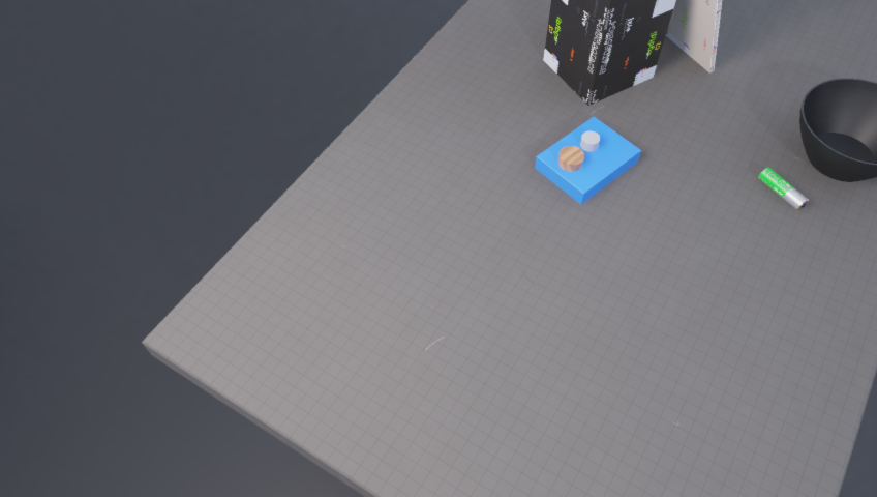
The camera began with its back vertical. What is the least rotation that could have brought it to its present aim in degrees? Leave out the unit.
55
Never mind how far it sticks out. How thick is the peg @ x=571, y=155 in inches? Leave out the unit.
1
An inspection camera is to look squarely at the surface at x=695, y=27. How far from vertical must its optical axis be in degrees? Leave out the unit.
74
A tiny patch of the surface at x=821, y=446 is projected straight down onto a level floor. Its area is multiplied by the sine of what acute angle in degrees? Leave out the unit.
90
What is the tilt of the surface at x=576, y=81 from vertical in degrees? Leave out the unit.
0
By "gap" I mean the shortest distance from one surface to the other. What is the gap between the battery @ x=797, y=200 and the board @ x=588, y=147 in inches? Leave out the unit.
5
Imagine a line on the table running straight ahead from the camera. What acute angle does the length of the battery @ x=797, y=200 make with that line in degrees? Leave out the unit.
32
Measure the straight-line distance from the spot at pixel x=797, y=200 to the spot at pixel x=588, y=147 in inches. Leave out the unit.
8
